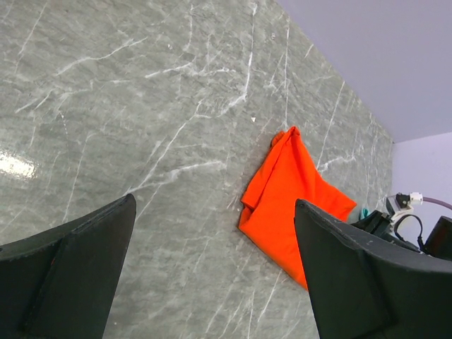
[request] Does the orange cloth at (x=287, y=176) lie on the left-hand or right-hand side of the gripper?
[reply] right
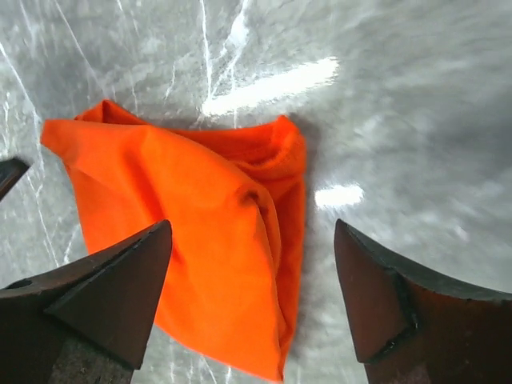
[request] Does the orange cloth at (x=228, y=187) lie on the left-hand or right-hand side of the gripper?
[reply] left
